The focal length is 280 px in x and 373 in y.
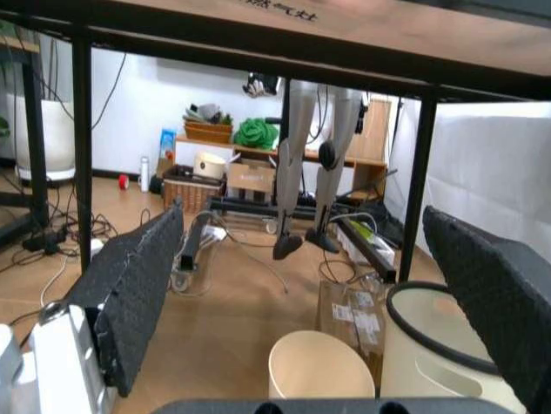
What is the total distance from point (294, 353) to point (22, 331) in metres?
0.957

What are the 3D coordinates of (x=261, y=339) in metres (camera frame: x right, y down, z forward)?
(-0.053, 0.393, 1.115)

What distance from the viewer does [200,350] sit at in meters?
1.018

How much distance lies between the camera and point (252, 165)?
89.67 inches

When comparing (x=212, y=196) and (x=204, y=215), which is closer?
(x=204, y=215)

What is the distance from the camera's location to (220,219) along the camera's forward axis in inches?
82.82

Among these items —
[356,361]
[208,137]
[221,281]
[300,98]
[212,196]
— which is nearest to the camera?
[356,361]

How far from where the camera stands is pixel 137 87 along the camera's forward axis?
8.257ft

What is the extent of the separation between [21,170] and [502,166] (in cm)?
313.4

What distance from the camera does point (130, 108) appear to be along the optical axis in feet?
8.344

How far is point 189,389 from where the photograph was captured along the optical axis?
34.42 inches

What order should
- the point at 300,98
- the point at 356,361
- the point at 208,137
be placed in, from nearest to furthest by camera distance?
the point at 356,361 < the point at 300,98 < the point at 208,137

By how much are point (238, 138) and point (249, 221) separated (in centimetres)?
57.4

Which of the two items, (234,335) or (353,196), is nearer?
(234,335)

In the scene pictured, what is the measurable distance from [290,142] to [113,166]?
83.72 inches

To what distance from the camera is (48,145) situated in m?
2.118

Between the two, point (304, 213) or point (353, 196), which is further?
point (353, 196)

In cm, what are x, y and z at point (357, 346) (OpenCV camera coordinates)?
(23.3, 29.5, 79.5)

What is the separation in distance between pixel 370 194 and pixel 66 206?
94.90 inches

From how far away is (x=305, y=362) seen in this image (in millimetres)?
732

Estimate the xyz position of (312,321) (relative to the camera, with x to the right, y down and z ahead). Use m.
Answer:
(0.164, 0.378, 1.248)

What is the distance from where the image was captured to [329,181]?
1.361 meters

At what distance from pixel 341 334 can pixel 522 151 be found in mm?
1200
